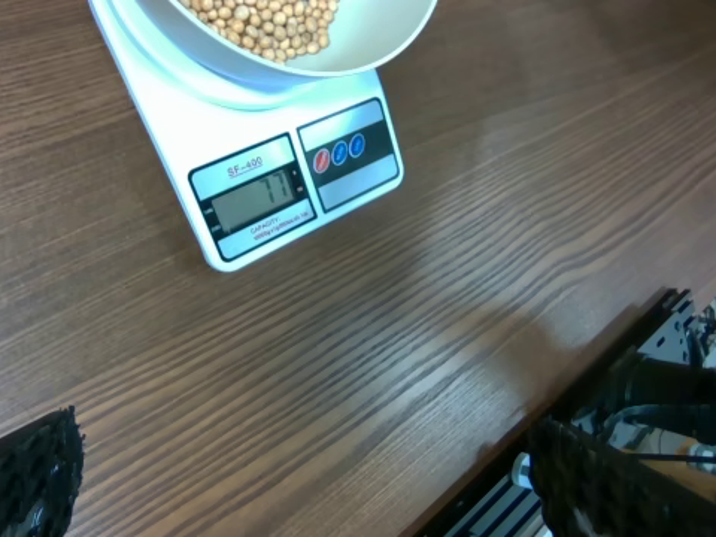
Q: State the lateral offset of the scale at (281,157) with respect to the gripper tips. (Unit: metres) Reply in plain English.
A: Probably 0.021m left.
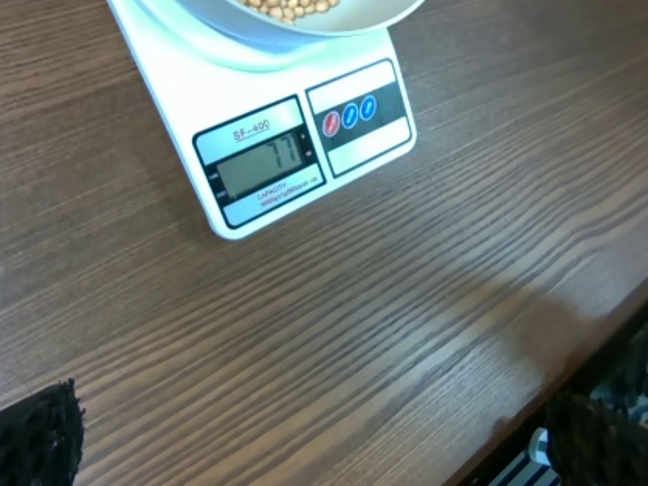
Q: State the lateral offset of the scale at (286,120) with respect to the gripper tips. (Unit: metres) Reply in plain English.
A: Probably 0.022m left.
